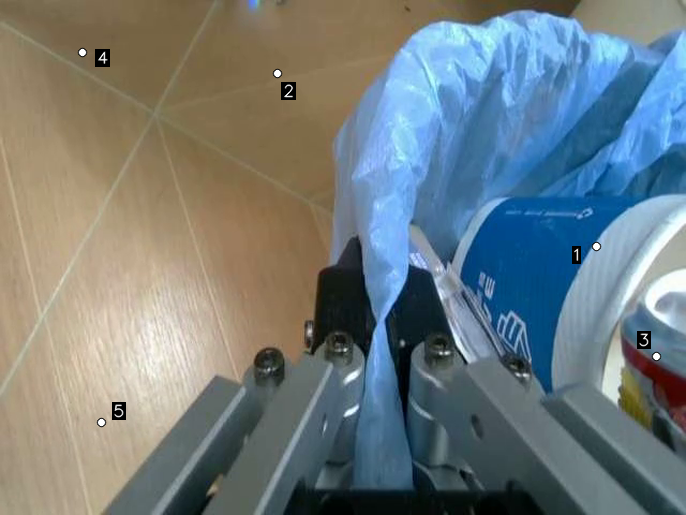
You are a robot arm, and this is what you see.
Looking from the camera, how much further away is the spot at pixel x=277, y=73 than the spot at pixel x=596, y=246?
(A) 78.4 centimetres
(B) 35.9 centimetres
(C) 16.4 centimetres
(B) 35.9 centimetres

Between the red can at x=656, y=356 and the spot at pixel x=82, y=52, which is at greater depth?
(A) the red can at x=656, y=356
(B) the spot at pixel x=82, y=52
(B) the spot at pixel x=82, y=52

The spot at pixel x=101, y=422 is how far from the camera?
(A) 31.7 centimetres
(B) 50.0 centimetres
(A) 31.7 centimetres

